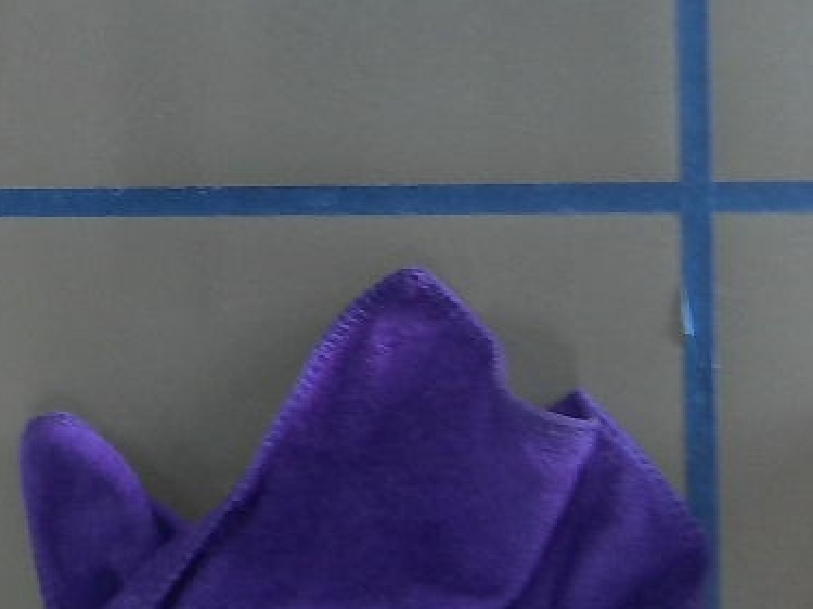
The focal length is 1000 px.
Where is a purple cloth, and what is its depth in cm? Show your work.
Location: (436, 579)
Endpoints: (29, 530), (701, 530)
Span in the image = 701 - 29 = 672 px
True span ~ 21.8 cm
Depth = focal length * true span / span in the image = 1000 * 21.8 / 672 = 32.4 cm
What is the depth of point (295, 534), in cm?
32.9
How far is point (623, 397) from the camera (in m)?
0.324
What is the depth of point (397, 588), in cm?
31.4
